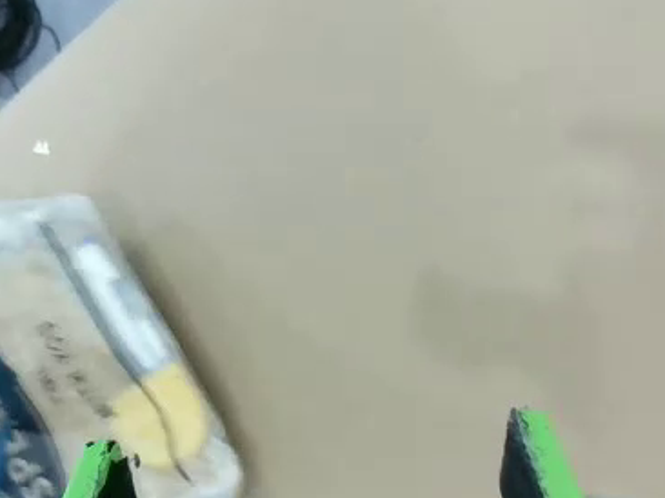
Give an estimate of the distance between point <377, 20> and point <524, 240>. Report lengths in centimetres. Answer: about 16.7 centimeters
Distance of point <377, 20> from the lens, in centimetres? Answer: about 40.5 centimeters
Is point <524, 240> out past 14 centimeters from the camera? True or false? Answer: true
